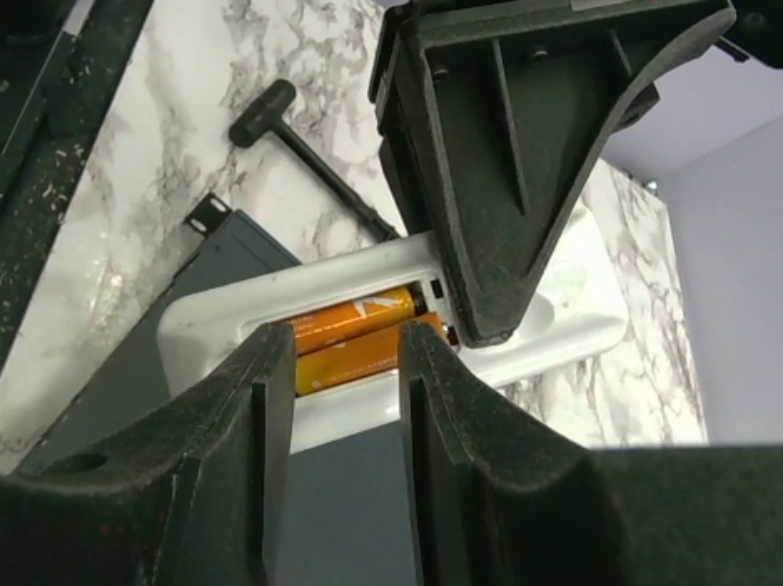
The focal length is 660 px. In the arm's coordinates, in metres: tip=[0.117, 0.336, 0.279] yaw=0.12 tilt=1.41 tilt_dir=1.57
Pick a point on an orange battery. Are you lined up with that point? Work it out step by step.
Orange battery: at (371, 354)
Spot straight below the gripper: (46, 487)
Offset right in the picture ≈ 0.021 m
Offset up in the picture ≈ 0.006 m
Picture right, in the arm's axes = (cos(yaw), sin(yaw)) = (cos(0.12), sin(0.12)) = (0.993, 0.120)
Picture up, in the arm's axes = (-sin(yaw), cos(yaw)) = (-0.120, 0.993)
Move = offset right · picture right + offset up · picture up = 0.021 · (0.993, 0.120) + 0.006 · (-0.120, 0.993) = (0.020, 0.008) m
Target = tip + move = (0.117, 0.336) + (0.020, 0.008) = (0.137, 0.344) m
Distance to move = √(0.020² + 0.008²) = 0.022 m
Lined up (within 0.02 m)? 0.022 ≥ 0.02, so no
